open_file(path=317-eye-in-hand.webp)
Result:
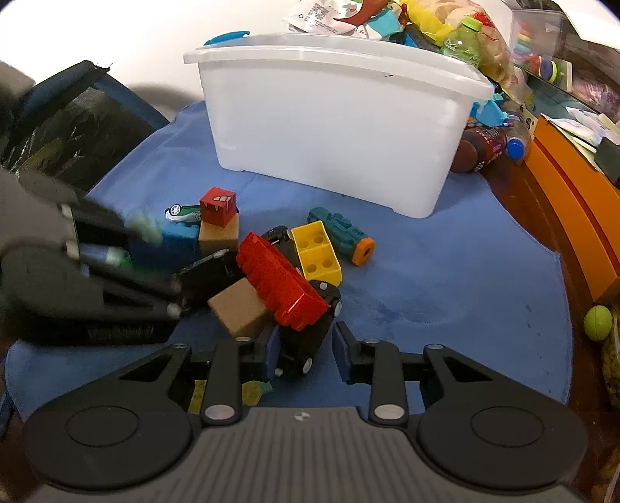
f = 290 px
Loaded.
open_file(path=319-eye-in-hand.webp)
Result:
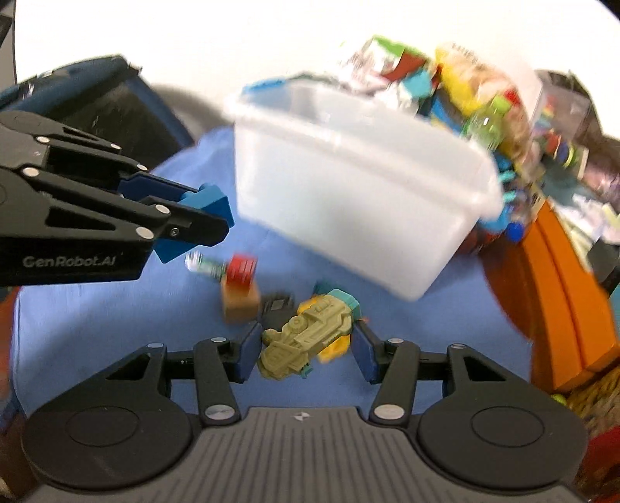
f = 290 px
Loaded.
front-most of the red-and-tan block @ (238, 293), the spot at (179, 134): red-and-tan block @ (238, 293)
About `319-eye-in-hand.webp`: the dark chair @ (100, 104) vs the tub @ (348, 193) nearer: tub
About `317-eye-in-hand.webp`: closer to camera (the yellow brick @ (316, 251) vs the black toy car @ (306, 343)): black toy car
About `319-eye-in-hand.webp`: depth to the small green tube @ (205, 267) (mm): 246
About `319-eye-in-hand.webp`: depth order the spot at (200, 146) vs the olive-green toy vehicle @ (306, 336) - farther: spot at (200, 146)
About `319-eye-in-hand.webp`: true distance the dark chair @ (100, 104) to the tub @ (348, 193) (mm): 735
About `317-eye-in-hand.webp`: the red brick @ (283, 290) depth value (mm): 152
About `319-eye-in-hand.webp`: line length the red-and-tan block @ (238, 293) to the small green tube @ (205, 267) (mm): 43
